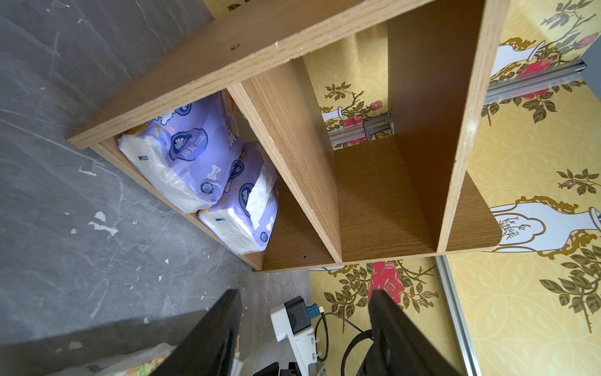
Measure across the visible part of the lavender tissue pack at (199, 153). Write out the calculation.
Real span ≈ 12.2 cm
Endpoints: (148, 179), (235, 136)
Apparent span = √((235 - 148)² + (179 - 136)²) = 97 px
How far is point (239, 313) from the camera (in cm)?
9.8
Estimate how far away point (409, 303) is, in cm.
62.8
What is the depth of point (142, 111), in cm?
15.8
